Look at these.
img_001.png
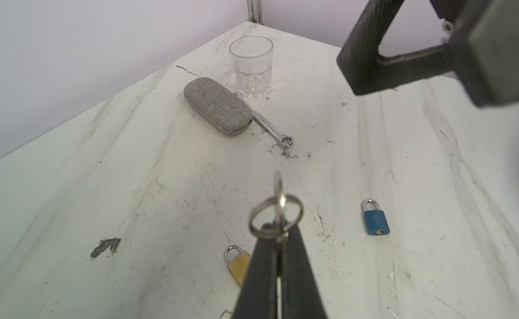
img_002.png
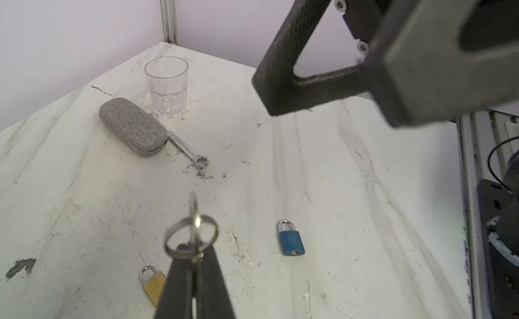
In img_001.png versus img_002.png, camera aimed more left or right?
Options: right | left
left
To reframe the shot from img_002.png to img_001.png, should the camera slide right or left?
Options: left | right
left
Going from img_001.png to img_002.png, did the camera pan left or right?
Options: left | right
right
